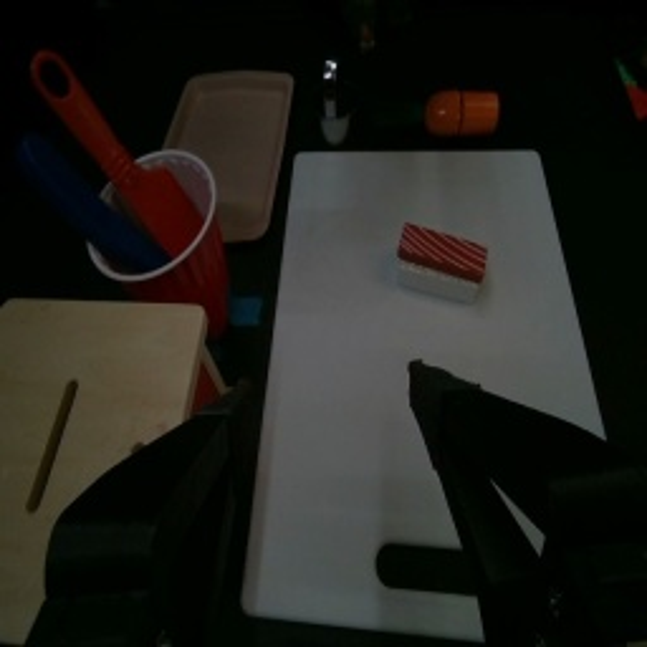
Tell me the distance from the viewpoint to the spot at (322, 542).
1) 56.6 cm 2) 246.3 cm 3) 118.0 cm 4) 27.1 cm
4
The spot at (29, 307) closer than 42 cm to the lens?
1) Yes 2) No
1
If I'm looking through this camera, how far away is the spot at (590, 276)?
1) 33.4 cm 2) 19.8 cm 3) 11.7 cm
1
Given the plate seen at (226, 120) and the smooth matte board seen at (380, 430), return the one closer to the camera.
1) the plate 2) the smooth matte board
2
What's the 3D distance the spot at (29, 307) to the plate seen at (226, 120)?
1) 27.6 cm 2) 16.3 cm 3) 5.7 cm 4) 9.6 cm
1
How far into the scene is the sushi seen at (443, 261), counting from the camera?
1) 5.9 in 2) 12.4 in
2
